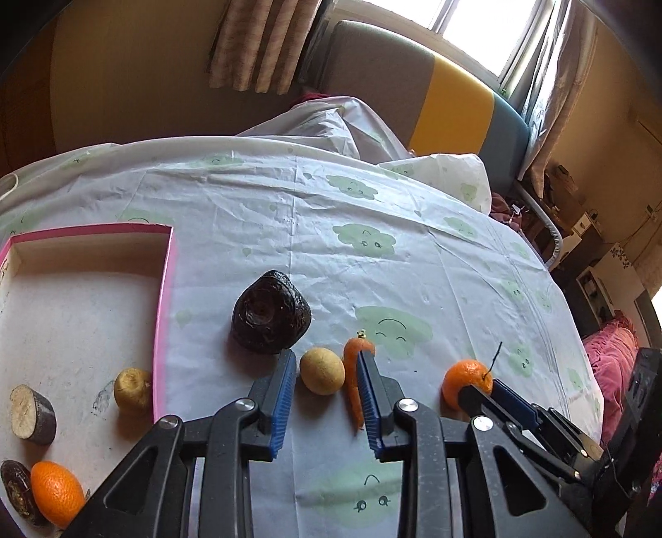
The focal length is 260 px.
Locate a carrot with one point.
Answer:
(351, 373)

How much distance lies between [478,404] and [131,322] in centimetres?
23.0

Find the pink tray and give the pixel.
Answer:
(163, 314)

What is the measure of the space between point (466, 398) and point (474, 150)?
1.193 m

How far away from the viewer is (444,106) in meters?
0.746

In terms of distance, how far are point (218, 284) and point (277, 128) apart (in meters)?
0.524

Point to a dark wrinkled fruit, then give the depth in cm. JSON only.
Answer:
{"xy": [270, 318], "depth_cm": 14.1}

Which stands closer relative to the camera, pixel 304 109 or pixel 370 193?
pixel 370 193

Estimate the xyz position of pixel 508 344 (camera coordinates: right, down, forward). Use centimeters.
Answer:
(20.5, 6.3, 22.6)

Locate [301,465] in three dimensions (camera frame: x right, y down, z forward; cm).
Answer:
(-1.4, 9.8, 11.6)

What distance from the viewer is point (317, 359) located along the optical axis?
14.0cm

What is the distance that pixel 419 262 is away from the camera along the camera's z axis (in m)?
0.253

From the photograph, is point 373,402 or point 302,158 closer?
point 373,402

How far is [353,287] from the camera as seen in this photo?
0.676 feet

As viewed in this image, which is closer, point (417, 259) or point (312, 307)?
point (312, 307)

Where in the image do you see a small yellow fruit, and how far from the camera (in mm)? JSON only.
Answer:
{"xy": [322, 370], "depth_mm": 137}

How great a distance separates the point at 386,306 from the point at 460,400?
0.096m

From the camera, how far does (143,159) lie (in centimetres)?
21.1

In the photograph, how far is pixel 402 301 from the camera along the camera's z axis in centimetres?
21.4

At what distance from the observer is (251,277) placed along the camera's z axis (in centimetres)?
18.2

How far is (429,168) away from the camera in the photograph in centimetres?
49.8
